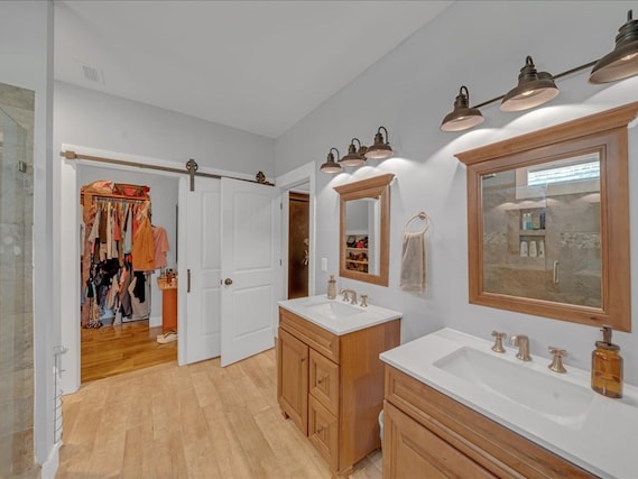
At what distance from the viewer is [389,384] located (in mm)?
1135

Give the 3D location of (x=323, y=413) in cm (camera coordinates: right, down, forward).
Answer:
(4, 105, 156)

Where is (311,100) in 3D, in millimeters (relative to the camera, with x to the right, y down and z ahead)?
(-62, -1334, 2495)

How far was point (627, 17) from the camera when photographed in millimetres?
860

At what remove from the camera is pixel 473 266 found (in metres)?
1.32

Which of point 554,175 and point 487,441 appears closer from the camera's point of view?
point 487,441

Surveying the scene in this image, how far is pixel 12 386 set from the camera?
4.20ft

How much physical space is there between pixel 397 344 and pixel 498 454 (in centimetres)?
94

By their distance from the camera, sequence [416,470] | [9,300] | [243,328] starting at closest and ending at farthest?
[416,470]
[9,300]
[243,328]

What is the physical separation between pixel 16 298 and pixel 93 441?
1164mm

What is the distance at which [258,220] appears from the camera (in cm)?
310

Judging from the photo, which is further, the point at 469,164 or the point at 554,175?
the point at 469,164

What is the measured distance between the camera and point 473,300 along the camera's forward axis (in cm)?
131

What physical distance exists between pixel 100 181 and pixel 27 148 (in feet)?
9.51

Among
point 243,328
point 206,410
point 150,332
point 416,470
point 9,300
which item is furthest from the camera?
point 150,332

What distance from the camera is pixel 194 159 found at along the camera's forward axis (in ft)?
9.50

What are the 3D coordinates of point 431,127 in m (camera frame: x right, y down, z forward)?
(0.70, -0.69, 1.56)

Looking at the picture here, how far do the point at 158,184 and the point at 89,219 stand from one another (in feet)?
3.31

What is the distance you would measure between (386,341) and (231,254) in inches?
75.2

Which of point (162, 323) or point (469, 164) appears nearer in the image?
point (469, 164)

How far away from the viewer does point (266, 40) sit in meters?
1.78

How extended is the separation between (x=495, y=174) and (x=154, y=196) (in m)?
4.53

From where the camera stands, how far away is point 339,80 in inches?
86.0
